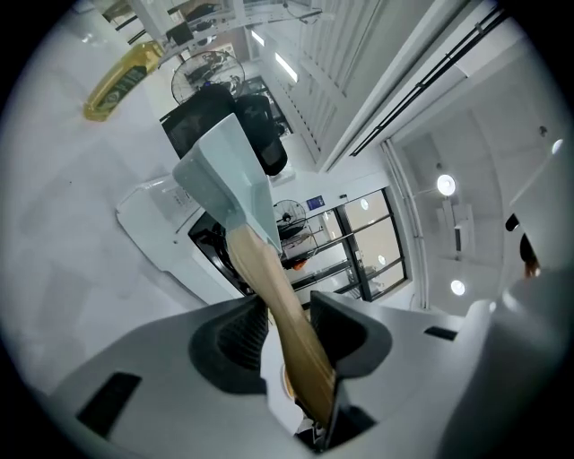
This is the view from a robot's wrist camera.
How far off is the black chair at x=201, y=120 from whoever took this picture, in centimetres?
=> 35.4 centimetres.
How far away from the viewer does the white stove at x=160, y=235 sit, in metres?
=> 0.146 metres.
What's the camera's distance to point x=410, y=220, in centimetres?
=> 352.2 centimetres.
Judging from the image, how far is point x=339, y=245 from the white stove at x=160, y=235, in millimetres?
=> 4180 millimetres.
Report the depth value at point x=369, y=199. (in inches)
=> 154.0 inches.
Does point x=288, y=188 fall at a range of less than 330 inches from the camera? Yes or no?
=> Yes.
